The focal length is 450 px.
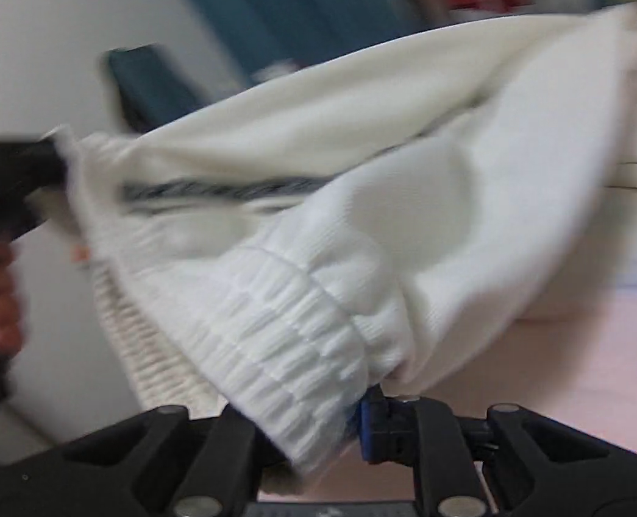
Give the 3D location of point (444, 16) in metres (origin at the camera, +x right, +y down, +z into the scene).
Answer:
(0.372, -0.738, 1.203)

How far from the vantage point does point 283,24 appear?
1.969 m

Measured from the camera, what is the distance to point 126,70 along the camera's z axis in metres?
1.731

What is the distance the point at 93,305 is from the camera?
1.555 metres

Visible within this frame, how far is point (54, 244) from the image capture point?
4.868 feet

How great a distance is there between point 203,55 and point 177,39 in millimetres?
165

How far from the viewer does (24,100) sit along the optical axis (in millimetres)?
1408

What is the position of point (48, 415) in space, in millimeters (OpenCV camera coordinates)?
(-966, 542, 1339)

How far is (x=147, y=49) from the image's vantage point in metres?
1.824

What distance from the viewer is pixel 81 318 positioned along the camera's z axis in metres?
1.512

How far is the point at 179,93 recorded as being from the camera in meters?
1.921

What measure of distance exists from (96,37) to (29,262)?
102.0cm
